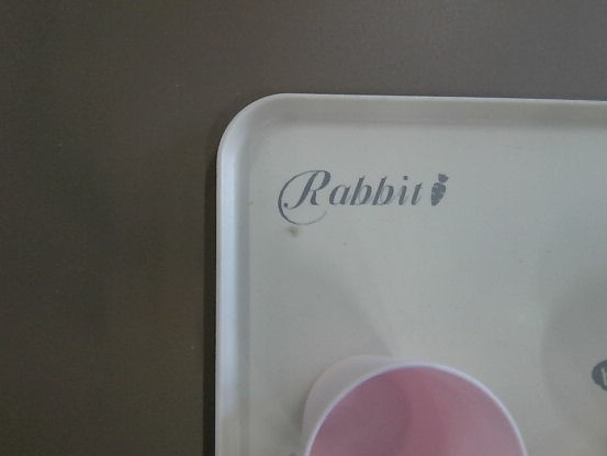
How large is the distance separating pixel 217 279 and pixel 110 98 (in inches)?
4.11

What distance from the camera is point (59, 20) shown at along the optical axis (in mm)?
252

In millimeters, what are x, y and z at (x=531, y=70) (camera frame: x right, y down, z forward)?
(124, -85, 275)

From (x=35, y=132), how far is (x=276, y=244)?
0.13 m

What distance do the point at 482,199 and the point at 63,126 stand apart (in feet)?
0.70

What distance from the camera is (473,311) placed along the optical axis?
25.7 centimetres

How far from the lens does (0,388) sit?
0.764 ft

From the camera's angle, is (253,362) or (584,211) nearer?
(253,362)

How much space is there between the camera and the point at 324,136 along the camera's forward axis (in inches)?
10.16

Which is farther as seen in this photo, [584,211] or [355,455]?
[584,211]

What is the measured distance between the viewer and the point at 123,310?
0.24m

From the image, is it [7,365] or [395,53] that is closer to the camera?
[7,365]

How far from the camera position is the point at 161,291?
0.801 ft

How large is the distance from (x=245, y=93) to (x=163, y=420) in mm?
162

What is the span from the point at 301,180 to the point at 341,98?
0.150 feet

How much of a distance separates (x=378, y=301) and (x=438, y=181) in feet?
0.23

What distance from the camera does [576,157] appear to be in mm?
271

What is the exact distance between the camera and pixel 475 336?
256 millimetres

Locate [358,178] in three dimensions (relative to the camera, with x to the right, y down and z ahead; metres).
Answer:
(0.028, -0.025, 0.258)

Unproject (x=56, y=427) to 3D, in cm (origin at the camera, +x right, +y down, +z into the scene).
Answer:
(-11.2, 9.1, 23.4)

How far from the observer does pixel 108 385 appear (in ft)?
0.78
